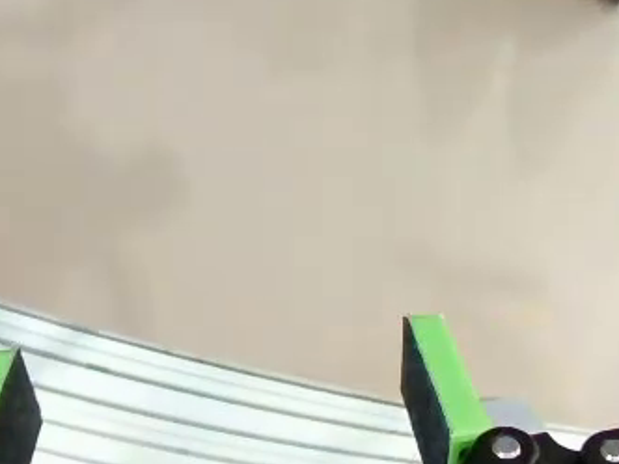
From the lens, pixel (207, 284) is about 0.43 meters away.
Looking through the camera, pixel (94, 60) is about 0.37 meters away.
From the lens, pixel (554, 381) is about 0.57 meters away.
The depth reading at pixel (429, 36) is 0.45 meters.
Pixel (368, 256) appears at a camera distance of 0.47 meters.
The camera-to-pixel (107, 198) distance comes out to 0.39 meters.
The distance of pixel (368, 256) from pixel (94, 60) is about 0.22 meters.
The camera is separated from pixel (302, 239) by 0.44 meters.
